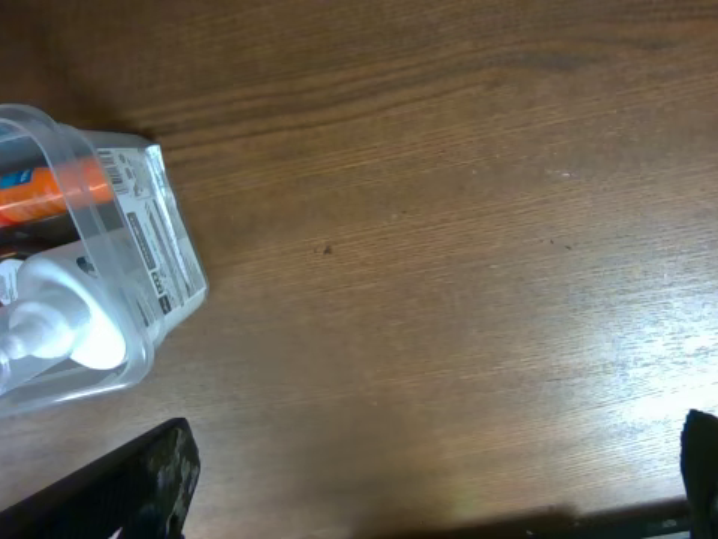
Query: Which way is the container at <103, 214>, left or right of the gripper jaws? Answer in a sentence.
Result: To grasp the container, the jaws have to slide left.
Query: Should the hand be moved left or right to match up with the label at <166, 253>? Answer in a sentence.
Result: To reach the label at <166, 253>, the hand has to go left.
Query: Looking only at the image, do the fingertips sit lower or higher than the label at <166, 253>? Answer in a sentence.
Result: In the image, the fingertips appear lower than the label at <166, 253>.
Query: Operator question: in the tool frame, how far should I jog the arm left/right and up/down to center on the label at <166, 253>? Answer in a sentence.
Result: To center the label at <166, 253> on the tool axis, the gripper moves 14.6 cm left and 3.6 cm down.
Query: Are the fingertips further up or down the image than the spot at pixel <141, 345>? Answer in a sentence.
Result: The fingertips are further down in the image.
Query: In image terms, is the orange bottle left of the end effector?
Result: yes
